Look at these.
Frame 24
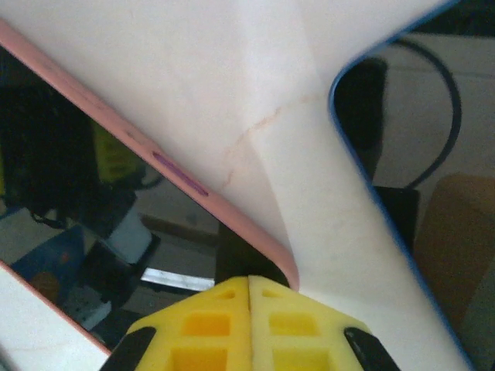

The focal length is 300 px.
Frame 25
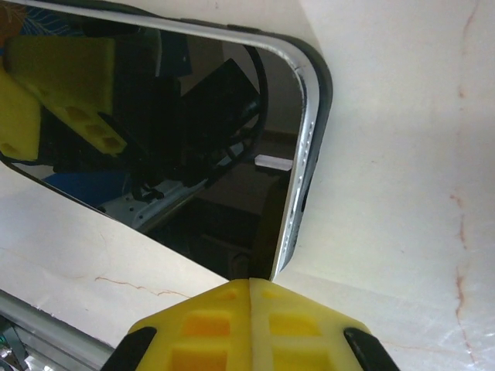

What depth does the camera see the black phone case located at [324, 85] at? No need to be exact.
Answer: The black phone case located at [324, 85] appears at a camera distance of 73 mm.
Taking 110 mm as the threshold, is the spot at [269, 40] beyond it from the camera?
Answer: No
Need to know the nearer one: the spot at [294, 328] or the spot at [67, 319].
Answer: Comparing the spot at [294, 328] and the spot at [67, 319], the smaller distance from the camera belongs to the spot at [294, 328].
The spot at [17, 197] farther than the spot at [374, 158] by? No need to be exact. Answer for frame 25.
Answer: The depth gap between the spot at [374, 158] and the farther spot at [17, 197] is 98 mm.
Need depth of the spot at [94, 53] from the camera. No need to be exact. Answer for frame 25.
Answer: The image puts the spot at [94, 53] at a depth of 96 mm.
